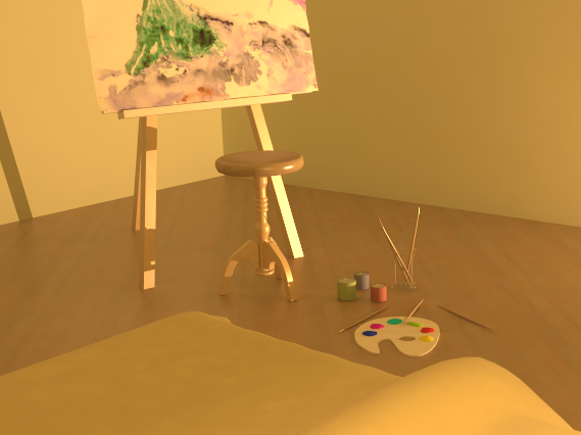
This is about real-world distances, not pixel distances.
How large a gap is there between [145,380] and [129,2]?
7.48ft

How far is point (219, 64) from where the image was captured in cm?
388

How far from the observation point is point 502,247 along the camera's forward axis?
4191 millimetres

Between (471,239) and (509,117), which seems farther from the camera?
(509,117)

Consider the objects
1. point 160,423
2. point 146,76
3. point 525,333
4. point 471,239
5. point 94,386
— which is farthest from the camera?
point 471,239

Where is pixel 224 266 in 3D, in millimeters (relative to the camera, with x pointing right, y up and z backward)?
(-298, -218, -4049)

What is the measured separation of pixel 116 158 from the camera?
18.1 ft

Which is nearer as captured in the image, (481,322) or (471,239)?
(481,322)

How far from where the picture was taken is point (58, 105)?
5.17m

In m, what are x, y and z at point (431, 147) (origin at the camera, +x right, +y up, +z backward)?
(0.77, 0.38, -5.01)

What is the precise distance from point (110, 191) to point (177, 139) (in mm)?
607

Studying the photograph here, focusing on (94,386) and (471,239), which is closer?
(94,386)

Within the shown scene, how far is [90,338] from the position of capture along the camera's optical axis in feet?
10.5

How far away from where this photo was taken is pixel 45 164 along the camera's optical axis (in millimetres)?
5155

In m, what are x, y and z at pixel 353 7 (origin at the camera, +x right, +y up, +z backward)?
(0.36, 1.19, -5.18)

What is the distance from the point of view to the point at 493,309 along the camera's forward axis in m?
3.37

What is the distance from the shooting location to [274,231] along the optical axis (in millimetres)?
4636

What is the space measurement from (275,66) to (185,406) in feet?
8.45

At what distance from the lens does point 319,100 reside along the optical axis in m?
5.50

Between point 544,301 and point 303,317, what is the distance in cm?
91

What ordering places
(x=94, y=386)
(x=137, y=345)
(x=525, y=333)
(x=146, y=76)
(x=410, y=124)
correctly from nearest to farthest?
(x=94, y=386) < (x=137, y=345) < (x=525, y=333) < (x=146, y=76) < (x=410, y=124)

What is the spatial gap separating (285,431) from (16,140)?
3.85 m

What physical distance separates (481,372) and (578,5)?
3.09m
